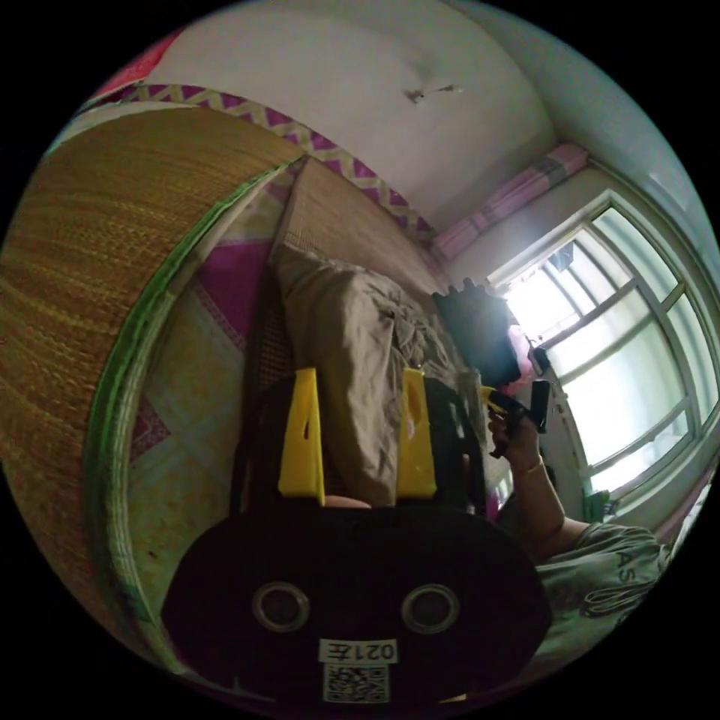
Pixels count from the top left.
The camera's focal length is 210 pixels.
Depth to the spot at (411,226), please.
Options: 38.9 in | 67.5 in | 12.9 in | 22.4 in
67.5 in
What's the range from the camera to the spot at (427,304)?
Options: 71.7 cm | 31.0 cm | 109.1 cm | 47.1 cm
71.7 cm
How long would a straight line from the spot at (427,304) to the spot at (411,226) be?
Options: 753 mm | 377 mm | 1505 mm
1505 mm
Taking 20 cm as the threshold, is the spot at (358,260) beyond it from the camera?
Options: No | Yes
Yes
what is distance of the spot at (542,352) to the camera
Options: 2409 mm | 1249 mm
1249 mm
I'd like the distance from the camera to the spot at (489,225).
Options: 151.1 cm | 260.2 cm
151.1 cm
